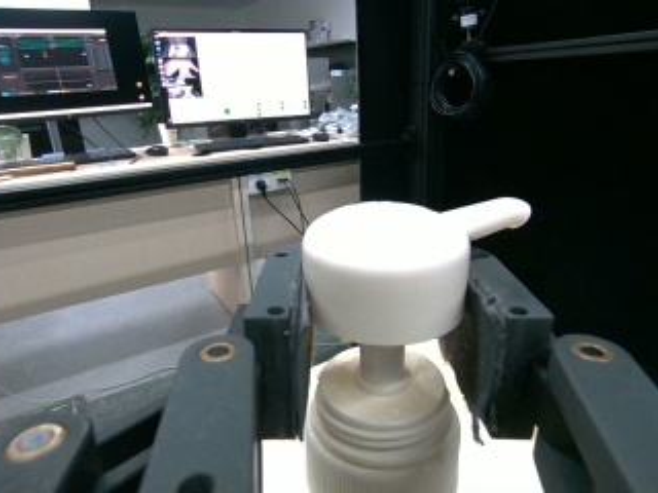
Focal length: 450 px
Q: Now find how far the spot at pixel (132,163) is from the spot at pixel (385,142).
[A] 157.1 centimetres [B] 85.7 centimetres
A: B
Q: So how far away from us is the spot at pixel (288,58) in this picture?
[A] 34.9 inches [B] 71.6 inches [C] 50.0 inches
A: B
